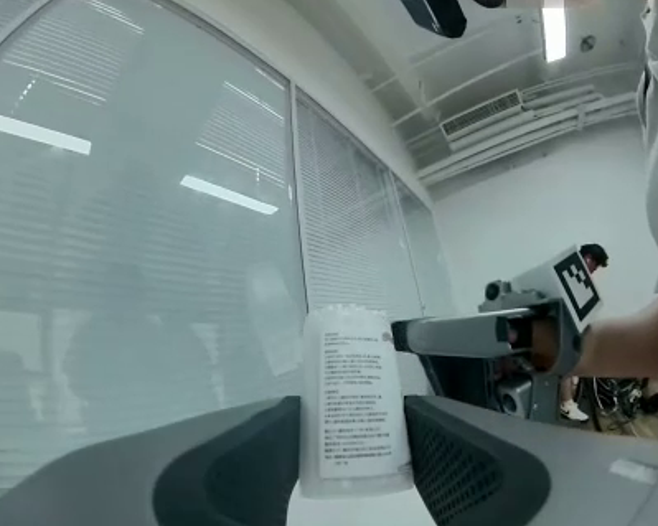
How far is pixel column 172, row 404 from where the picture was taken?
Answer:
Depth: 443 millimeters.
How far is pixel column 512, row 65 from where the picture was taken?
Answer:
Depth: 1815 millimeters.
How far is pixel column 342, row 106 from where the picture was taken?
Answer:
Depth: 1608 millimeters.
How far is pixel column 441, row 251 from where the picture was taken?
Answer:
Depth: 2555 millimeters.
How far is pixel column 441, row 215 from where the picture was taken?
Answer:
Depth: 2803 millimeters.
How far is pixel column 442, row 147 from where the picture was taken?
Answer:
Depth: 2723 millimeters.
